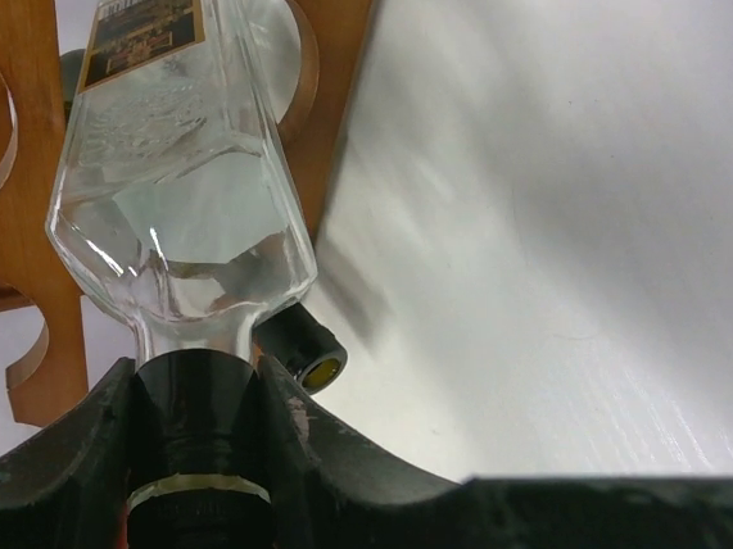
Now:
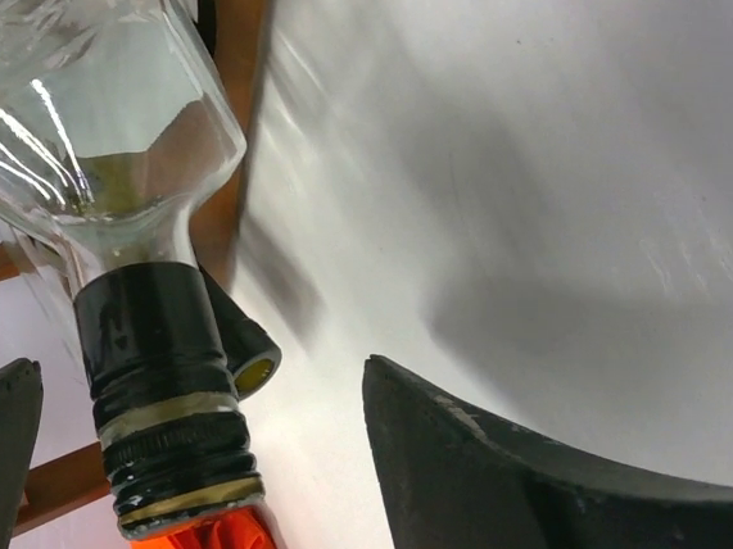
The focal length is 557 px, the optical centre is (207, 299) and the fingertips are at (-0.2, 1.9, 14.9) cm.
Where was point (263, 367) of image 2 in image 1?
[331, 366]
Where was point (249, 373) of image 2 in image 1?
[319, 372]
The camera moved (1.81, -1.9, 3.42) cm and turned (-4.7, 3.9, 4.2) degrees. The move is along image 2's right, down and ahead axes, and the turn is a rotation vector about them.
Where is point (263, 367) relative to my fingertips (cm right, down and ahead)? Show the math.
In image 1: (331, 366)
Lens distortion: small
Without the rotation = (331, 366) rotated by (4.7, -3.9, -4.2) degrees = (294, 312)
Disparity in y = 312 - 367 = -55 px
Pixels from centre = 312 - 299 = 13 px
Depth = (focal length * move down - pixels from centre * move ahead) / disparity = (557 * (-1.9) - 13 * 3.42) / (-55) = (-1058.3 - 44.46) / (-55) = -1102.76 / (-55) = 20.1 cm
Right of the camera = (x - centre x) * depth / focal length = (263 - 207) * 20.1 / 557 = 2.0 cm
Down from the camera = (y - centre y) * depth / focal length = (367 - 299) * 20.1 / 557 = 2.5 cm
From the fingertips = (right, down, depth) - fingertips = (2.0, 2.5, 20.1) - (-0.2, 1.9, 14.9) = (2.2, 0.6, 5.2) cm
If I closed now, would that point be between the fingertips? no
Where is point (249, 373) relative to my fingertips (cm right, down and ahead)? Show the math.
In image 1: (319, 372)
Lens distortion: small
Without the rotation = (319, 372) rotated by (4.7, -3.9, -4.2) degrees = (283, 319)
Disparity in y = 319 - 373 = -54 px
Pixels from centre = 319 - 299 = 20 px
Depth = (focal length * move down - pixels from centre * move ahead) / disparity = (557 * (-1.9) - 20 * 3.42) / (-54) = (-1058.3 - 68.4) / (-54) = -1126.7 / (-54) = 20.9 cm
Right of the camera = (x - centre x) * depth / focal length = (249 - 207) * 20.9 / 557 = 1.6 cm
Down from the camera = (y - centre y) * depth / focal length = (373 - 299) * 20.9 / 557 = 2.8 cm
From the fingertips = (right, down, depth) - fingertips = (1.6, 2.8, 20.9) - (-0.2, 1.9, 14.9) = (1.8, 0.9, 6.0) cm
If I closed now, would that point be between the fingertips? no
